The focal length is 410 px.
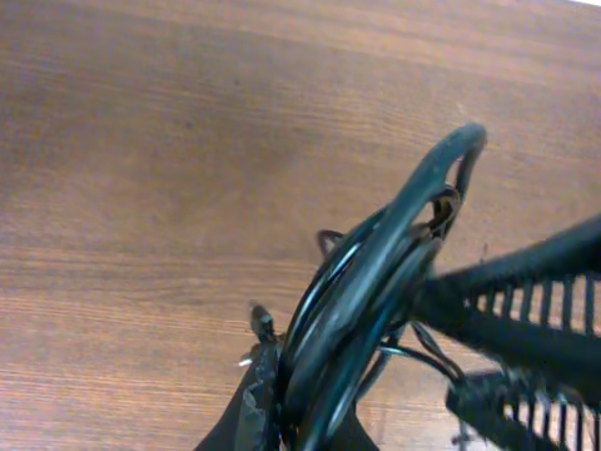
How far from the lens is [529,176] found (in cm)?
40.6

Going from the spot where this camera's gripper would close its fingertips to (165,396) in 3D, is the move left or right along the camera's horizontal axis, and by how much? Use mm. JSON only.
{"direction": "left", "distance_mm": 96}

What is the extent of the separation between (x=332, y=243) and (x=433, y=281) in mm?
208

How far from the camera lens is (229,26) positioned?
1.348ft

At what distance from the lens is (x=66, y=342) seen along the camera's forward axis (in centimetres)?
29.1

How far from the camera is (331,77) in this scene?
40.9 centimetres

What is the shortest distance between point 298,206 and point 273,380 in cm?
28.3

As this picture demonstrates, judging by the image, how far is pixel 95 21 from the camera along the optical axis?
38.8cm

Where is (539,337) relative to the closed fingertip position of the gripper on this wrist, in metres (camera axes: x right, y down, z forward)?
(0.059, -0.006, 0.004)

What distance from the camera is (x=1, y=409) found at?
27.2 cm

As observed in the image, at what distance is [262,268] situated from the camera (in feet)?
1.09

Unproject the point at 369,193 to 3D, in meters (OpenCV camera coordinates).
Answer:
(0.063, -0.029, 0.371)

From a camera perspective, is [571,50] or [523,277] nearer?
[523,277]

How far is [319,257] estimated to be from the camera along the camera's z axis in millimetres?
342

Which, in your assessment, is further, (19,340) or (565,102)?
(565,102)

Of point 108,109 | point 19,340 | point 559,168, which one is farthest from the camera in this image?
point 559,168

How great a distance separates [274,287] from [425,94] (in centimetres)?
25.7

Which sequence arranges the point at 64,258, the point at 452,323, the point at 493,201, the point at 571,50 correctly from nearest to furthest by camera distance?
the point at 452,323, the point at 64,258, the point at 493,201, the point at 571,50

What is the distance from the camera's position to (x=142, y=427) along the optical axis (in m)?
0.28

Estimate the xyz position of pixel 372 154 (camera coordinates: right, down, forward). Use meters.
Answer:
(0.068, -0.067, 0.385)

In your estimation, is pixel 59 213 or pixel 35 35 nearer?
pixel 59 213

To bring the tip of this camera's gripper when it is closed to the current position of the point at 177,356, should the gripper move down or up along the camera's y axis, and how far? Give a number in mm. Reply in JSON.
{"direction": "down", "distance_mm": 62}

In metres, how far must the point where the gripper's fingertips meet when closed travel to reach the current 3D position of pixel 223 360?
0.23

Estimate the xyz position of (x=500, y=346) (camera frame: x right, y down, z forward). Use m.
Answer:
(0.053, 0.032, 0.106)

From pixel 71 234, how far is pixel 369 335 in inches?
11.82

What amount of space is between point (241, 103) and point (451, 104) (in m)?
0.22
